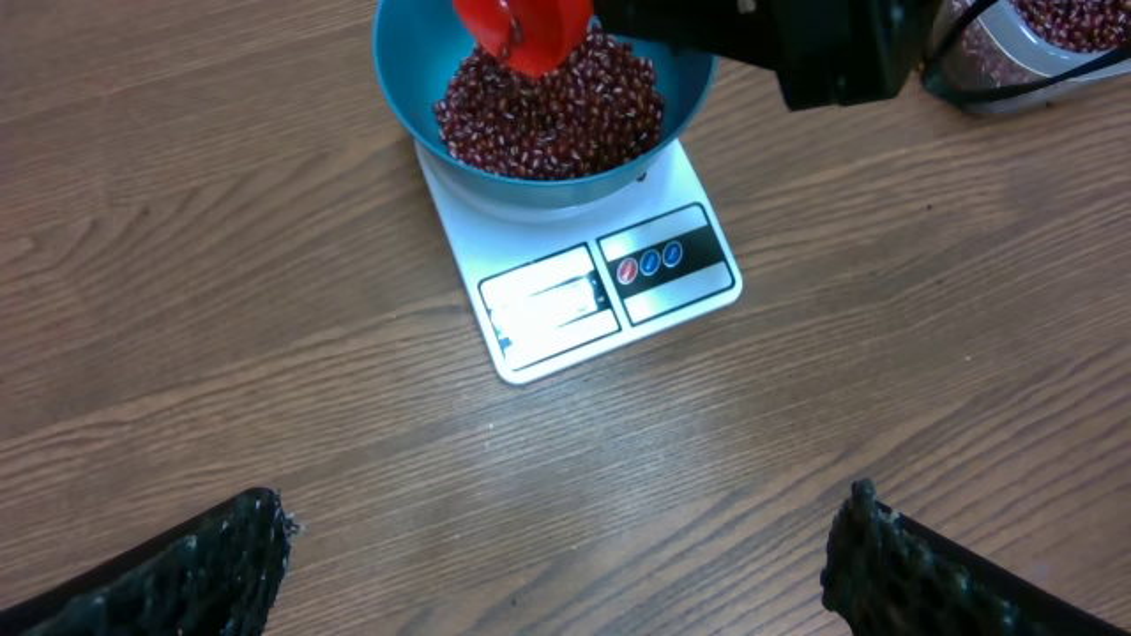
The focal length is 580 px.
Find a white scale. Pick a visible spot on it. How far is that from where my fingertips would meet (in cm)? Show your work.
Where the fingertips would meet: at (562, 522), depth ≈ 9.5 cm
White scale: at (594, 276), depth ≈ 33.0 cm
Forward = object depth − fingertip depth = 33.0 − 9.5 = 23.5 cm
Right of the fingertips ≈ 1.6 cm
Down from the fingertips ≈ -5.8 cm
Straight-line distance = √(forward² + right² + down²) = √(23.5² + 1.6² + (-5.8)²) = 24.3 cm
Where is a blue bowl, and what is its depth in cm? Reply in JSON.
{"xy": [421, 37], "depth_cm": 30.6}
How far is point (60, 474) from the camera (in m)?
0.314
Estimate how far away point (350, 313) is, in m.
0.341
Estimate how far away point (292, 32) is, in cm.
39.5
